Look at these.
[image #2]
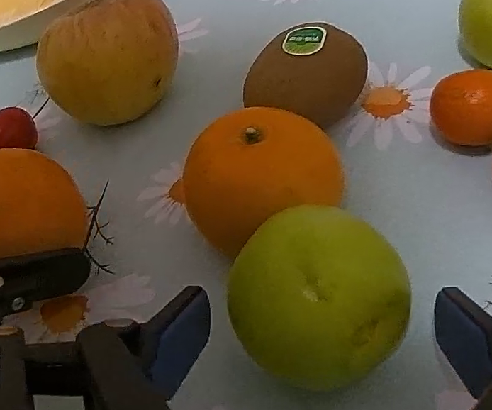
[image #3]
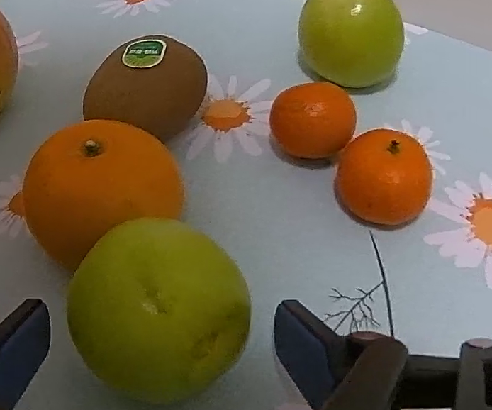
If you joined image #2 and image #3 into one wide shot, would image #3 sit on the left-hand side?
No
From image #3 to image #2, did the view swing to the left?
Yes
